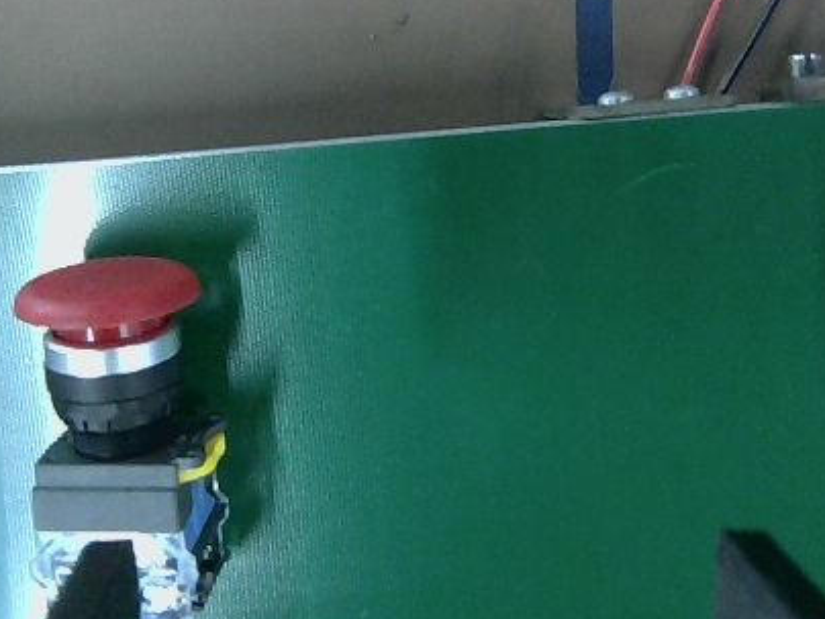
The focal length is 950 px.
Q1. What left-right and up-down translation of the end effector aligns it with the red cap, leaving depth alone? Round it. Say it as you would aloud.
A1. left six centimetres, then up four centimetres

